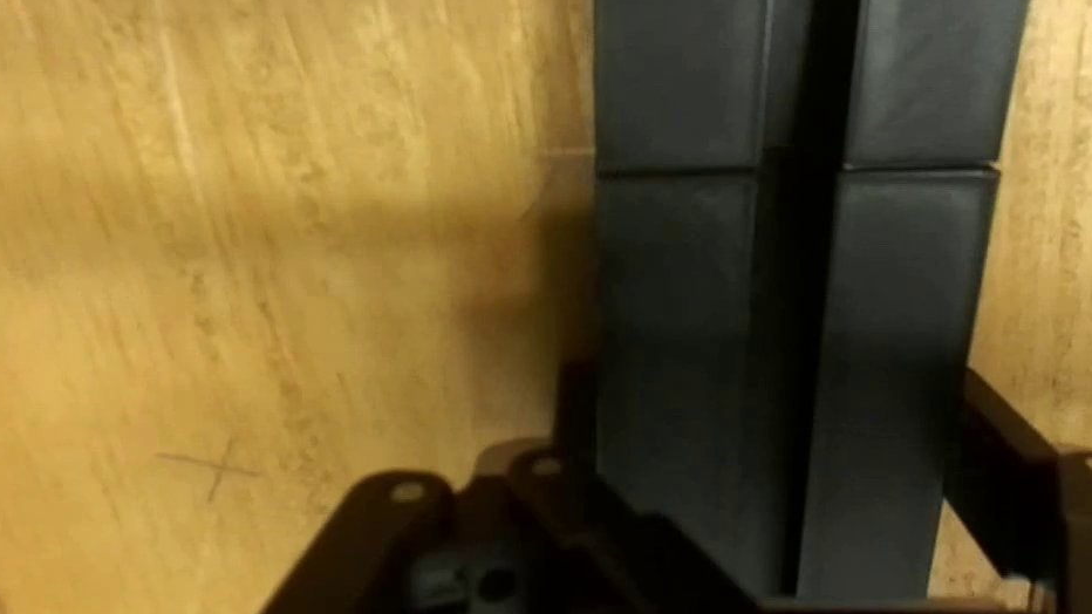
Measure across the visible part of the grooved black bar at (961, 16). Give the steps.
Actual size ~ 2.2 cm
Endpoints: (863, 5), (1022, 23)
Size in the image = sqrt((1022 - 863)**2 + (23 - 5)**2) = 160 px
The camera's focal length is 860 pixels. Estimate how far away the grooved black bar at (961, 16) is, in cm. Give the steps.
Depth = focal length * actual size / size in the image = 860 * 2.2 / 160 = 11.8 cm
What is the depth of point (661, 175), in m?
0.125
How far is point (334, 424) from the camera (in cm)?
16.6
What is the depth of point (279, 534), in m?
0.176
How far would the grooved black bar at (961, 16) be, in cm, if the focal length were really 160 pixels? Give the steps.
Depth = focal length * actual size / size in the image = 160 * 2.2 / 160 = 2.2 cm
